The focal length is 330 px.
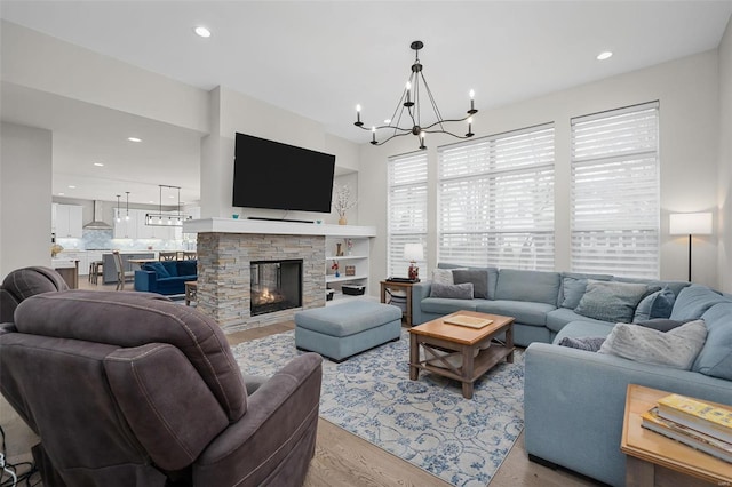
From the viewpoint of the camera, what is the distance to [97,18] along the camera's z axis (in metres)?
2.96

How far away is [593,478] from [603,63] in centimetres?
399

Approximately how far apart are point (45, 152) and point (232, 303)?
10.4 feet

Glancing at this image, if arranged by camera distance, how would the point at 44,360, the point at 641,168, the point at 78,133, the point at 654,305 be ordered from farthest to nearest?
1. the point at 78,133
2. the point at 641,168
3. the point at 654,305
4. the point at 44,360

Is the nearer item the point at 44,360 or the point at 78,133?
the point at 44,360

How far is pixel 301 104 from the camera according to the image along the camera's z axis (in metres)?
4.76

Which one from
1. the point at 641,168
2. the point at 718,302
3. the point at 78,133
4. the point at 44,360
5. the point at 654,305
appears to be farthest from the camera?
the point at 78,133

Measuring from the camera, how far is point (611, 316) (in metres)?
3.11

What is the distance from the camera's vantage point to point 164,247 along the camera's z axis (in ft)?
41.0

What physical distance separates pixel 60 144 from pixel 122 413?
20.3ft

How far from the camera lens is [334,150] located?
6.10m

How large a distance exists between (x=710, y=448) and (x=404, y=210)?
508 cm

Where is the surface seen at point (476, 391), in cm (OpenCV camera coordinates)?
(86, 116, 262)

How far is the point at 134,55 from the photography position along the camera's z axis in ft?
11.6

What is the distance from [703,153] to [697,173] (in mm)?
199

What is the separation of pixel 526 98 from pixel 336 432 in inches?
182

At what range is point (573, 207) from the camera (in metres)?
4.22

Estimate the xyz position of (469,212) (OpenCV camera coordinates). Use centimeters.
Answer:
(159, -48, 512)

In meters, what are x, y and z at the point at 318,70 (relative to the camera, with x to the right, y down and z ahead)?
(-0.54, -1.99, 3.83)

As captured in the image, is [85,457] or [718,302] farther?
[718,302]

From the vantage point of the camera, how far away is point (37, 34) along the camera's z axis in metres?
3.11

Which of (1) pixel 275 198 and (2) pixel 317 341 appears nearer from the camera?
(2) pixel 317 341

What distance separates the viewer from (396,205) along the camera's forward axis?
19.9 ft
